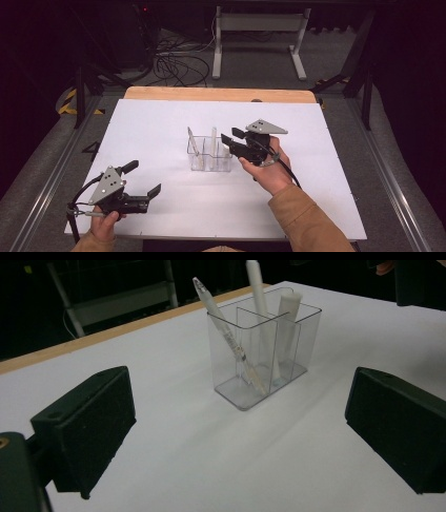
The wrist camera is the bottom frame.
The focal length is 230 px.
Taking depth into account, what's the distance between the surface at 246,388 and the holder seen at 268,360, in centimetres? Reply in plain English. The vector from the surface at 246,388 to the holder seen at 268,360 has a length of 3.8 cm.
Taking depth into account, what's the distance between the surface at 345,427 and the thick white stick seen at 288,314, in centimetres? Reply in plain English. The vector from the surface at 345,427 to the thick white stick seen at 288,314 has a length of 13.0 cm.
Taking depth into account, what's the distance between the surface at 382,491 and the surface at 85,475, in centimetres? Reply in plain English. The vector from the surface at 382,491 to the surface at 85,475 has a length of 21.3 cm.
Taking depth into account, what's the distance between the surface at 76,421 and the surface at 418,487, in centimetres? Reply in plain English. The vector from the surface at 76,421 to the surface at 418,487 has a length of 9.8 cm.
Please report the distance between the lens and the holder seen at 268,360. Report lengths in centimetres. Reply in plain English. The camera is separated from the holder seen at 268,360 by 23.9 cm.
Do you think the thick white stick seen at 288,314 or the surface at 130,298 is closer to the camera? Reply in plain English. Depth-wise, of the thick white stick seen at 288,314 and the surface at 130,298, the nearer is the thick white stick seen at 288,314.
